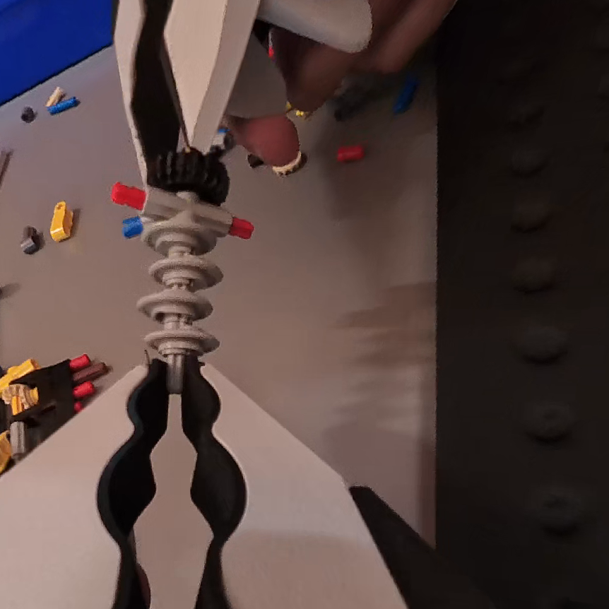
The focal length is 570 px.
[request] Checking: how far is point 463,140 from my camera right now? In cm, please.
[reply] 21.6 cm
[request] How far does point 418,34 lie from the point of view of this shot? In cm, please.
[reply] 24.5 cm
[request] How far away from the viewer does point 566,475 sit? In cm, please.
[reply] 13.2 cm
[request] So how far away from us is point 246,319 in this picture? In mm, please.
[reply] 220 mm
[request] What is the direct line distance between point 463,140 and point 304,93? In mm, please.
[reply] 60 mm
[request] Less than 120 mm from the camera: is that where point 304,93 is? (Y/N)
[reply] N
